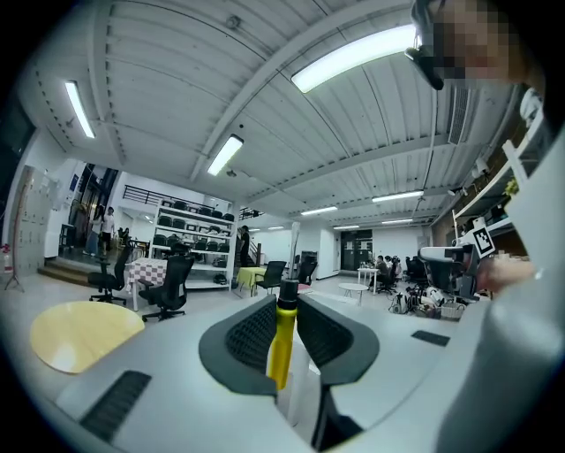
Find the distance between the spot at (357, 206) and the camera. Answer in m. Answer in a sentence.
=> The spot at (357, 206) sits 3.99 metres from the camera.
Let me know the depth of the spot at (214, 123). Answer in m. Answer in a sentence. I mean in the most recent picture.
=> The camera sees the spot at (214, 123) at a depth of 1.58 metres.
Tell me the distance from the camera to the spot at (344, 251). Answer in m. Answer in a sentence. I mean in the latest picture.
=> In camera coordinates, the spot at (344, 251) has a depth of 6.42 metres.
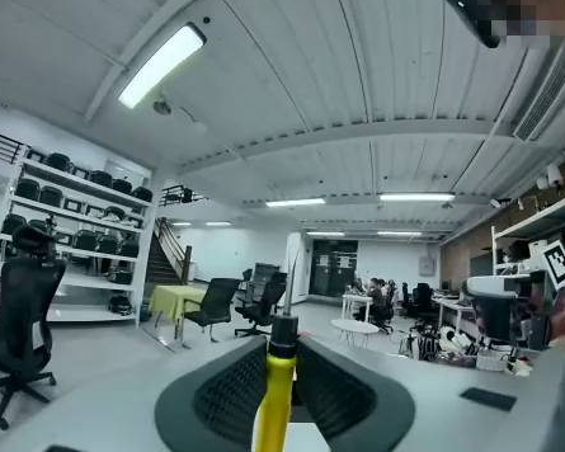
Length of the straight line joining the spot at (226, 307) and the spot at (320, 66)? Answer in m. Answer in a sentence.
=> In the real scene, the spot at (226, 307) and the spot at (320, 66) are separated by 2.89 metres, point to point.
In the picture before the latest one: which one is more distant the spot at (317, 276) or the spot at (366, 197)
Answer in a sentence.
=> Comparing the spot at (317, 276) with the spot at (366, 197), the object at greater depth is the spot at (317, 276).
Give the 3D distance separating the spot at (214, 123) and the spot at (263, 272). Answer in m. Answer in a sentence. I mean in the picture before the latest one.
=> The spot at (214, 123) and the spot at (263, 272) sit about 3.21 metres from each other.
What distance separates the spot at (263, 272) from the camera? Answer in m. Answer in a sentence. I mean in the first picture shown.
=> The spot at (263, 272) appears at a camera distance of 3.24 metres.
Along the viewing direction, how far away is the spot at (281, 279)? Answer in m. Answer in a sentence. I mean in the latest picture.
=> As far as I can tell, the spot at (281, 279) is 2.71 metres from the camera.
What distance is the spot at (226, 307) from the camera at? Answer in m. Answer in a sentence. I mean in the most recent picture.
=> The spot at (226, 307) appears at a camera distance of 2.32 metres.
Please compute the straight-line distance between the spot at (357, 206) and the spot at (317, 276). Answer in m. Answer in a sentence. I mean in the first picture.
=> The distance of the spot at (357, 206) from the spot at (317, 276) is about 3.49 metres.
